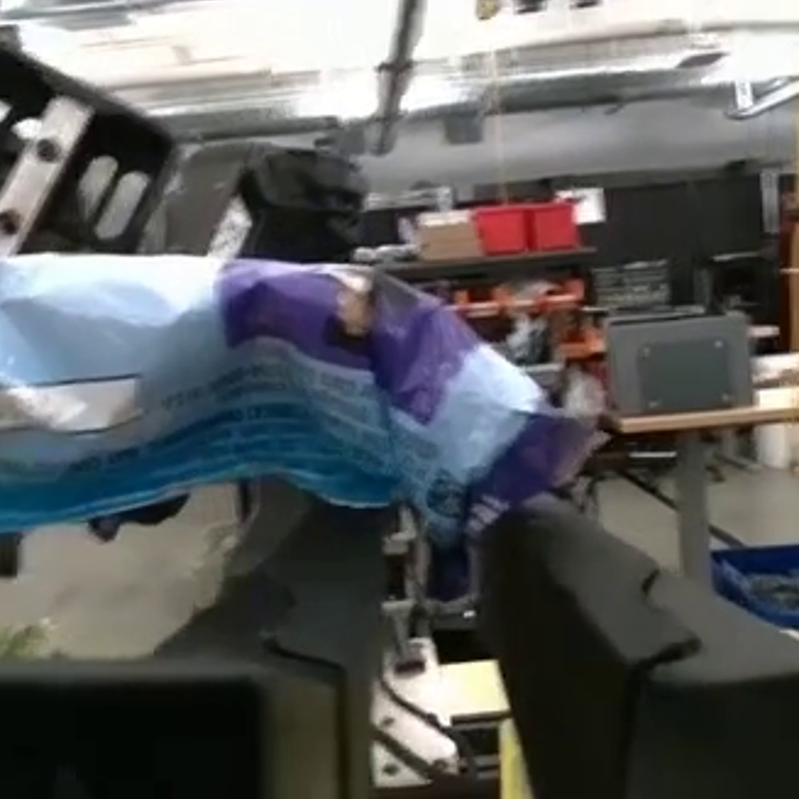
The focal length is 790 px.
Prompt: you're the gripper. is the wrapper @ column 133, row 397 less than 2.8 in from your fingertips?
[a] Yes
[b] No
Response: [a] Yes

